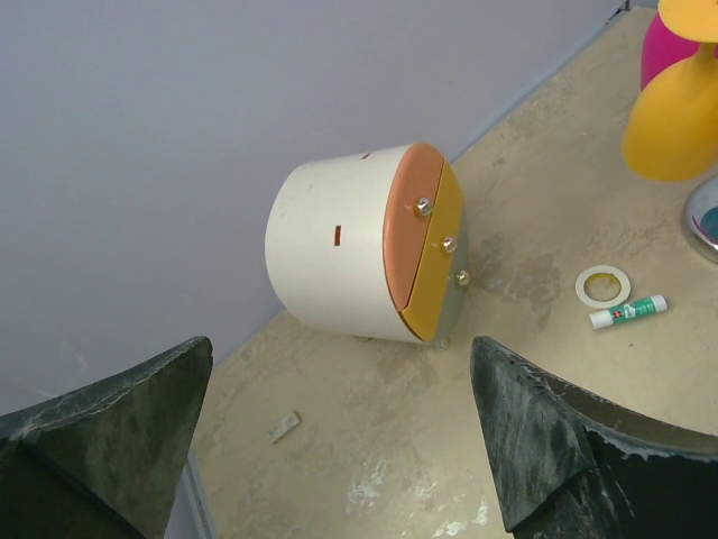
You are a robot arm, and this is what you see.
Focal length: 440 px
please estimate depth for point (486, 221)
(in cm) 69 cm
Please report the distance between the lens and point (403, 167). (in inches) 18 in
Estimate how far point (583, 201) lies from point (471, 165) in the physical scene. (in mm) 206 mm
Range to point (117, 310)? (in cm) 64 cm
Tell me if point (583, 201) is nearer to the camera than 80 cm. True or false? true
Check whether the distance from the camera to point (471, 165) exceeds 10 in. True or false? true
